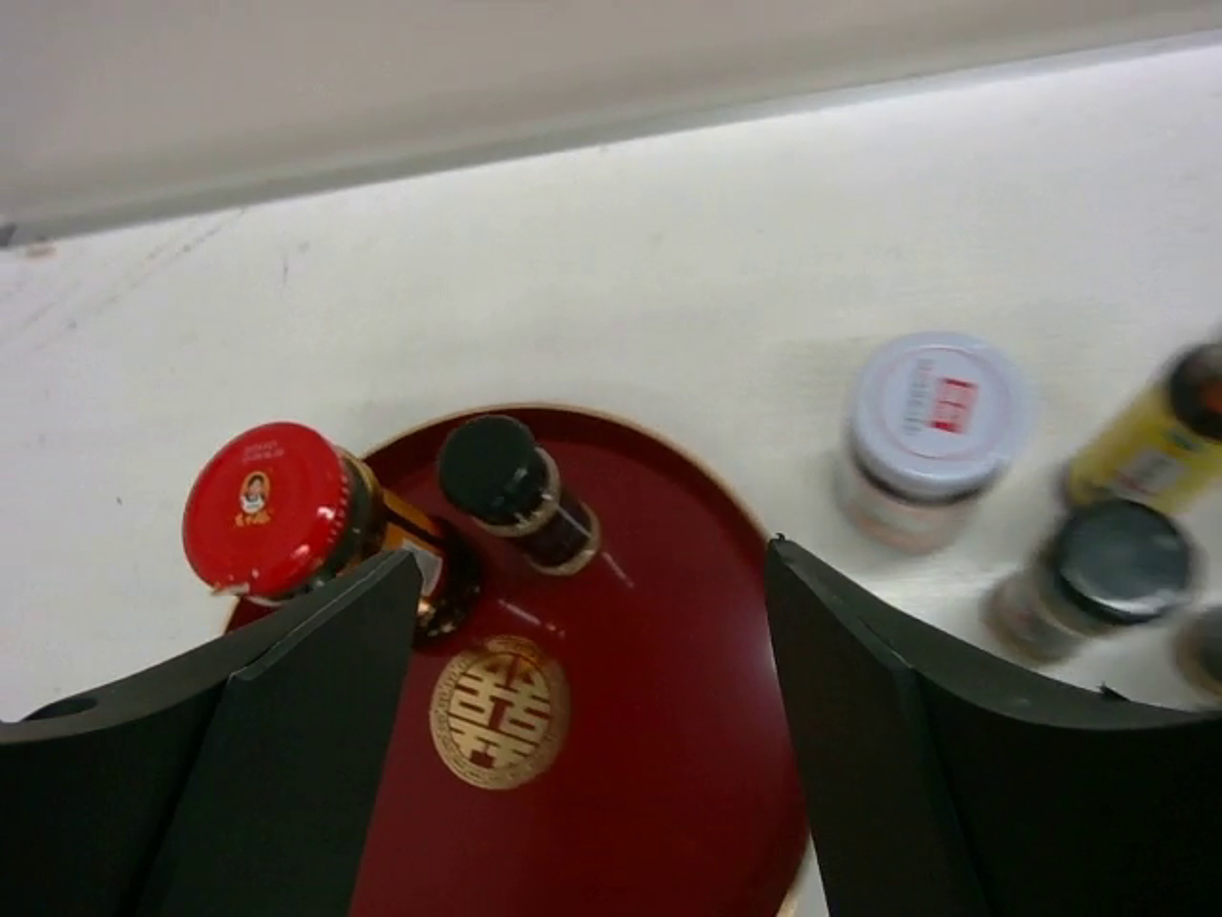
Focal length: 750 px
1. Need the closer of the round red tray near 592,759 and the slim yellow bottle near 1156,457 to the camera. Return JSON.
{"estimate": "slim yellow bottle"}
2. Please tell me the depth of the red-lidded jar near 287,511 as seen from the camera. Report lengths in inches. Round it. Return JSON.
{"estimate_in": 10}
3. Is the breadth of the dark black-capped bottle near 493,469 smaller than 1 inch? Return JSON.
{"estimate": false}
